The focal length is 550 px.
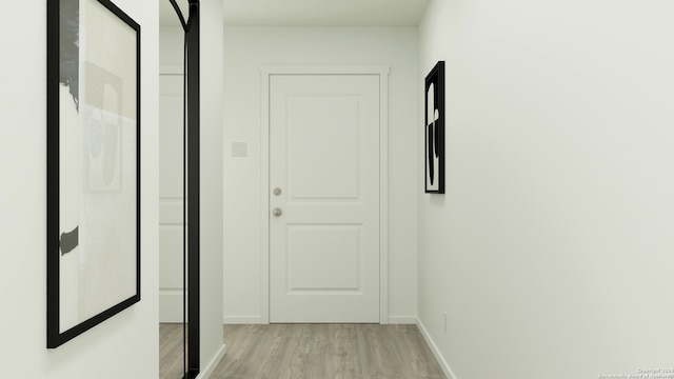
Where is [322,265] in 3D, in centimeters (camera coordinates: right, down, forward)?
(-12, 64, 454)

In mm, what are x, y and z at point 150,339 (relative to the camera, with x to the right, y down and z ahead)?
(-680, 546, 1985)

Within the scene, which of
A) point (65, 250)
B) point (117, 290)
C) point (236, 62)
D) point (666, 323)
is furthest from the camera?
point (236, 62)

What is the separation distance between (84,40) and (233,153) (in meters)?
3.05

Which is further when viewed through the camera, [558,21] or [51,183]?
[558,21]

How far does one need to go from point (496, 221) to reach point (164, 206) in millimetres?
1440

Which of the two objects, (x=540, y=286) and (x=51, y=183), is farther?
(x=540, y=286)

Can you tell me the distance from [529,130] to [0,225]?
1582 millimetres

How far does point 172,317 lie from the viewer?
2523 mm

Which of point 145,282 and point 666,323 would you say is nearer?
point 666,323

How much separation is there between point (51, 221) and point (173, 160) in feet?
3.95

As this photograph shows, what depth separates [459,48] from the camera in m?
2.96

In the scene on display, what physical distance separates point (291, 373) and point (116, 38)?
228cm

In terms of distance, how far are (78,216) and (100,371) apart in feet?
1.59

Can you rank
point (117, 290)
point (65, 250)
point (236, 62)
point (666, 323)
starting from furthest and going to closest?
point (236, 62) → point (117, 290) → point (65, 250) → point (666, 323)

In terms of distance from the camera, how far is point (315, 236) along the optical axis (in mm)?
4543

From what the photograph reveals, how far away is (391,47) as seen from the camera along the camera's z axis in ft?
14.8

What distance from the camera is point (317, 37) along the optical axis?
4.52m

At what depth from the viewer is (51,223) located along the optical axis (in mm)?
1312

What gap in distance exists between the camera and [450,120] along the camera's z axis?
3.19 metres

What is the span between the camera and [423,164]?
4.22 meters

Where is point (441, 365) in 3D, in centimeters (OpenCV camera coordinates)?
(65, 109, 337)

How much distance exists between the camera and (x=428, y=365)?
3.43 meters
